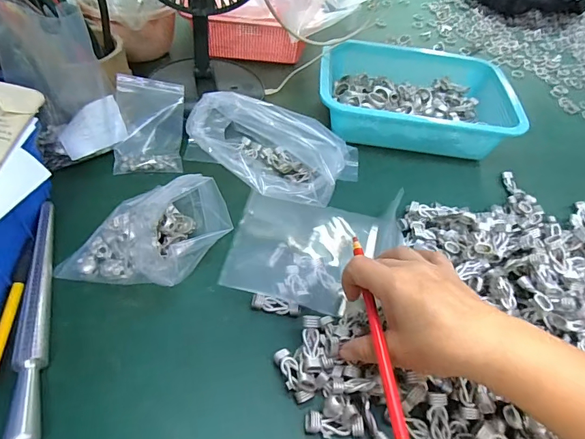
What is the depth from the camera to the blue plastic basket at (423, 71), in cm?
59.4
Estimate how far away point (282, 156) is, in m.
0.417
